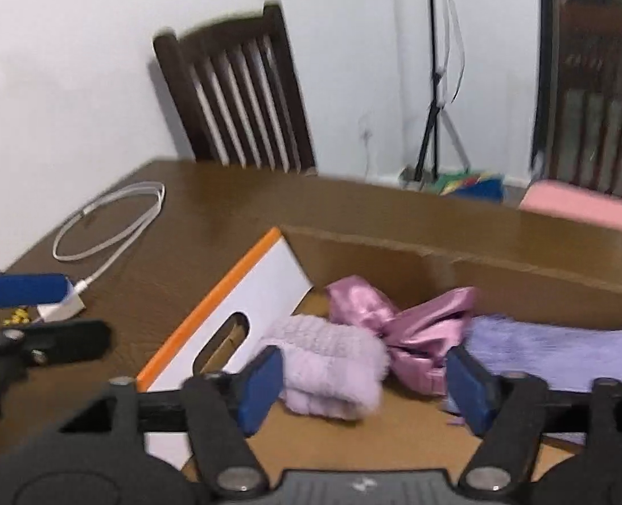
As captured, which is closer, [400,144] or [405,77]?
[405,77]

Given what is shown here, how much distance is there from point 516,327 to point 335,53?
121.3 centimetres

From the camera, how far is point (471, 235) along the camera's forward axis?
1.386 feet

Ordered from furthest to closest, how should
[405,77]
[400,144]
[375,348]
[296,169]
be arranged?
[400,144] > [405,77] > [296,169] > [375,348]

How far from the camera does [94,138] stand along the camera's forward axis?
0.659 m

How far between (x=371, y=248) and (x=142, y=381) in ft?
0.643

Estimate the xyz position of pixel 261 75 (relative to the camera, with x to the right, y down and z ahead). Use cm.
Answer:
(-12.5, -41.5, 93.3)

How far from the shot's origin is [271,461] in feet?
0.860

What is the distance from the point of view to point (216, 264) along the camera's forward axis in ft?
1.508

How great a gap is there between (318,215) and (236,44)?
1.807 feet

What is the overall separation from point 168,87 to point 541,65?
4.687 ft

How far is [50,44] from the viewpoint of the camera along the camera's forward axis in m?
0.528

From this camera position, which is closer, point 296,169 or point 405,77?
point 296,169

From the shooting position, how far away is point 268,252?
13.76 inches

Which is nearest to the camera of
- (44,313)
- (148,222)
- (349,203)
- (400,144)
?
(44,313)

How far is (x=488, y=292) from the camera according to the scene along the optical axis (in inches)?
11.58

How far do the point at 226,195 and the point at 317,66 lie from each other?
2.590ft

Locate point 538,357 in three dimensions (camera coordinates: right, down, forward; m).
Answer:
(0.151, 0.072, 0.249)

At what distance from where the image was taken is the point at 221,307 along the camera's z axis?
30.8 centimetres

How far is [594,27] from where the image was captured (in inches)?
27.59

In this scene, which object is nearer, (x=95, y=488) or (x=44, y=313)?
(x=95, y=488)

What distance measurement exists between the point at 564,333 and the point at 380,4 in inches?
61.84

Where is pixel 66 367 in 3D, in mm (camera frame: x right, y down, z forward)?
(-251, 113, 366)
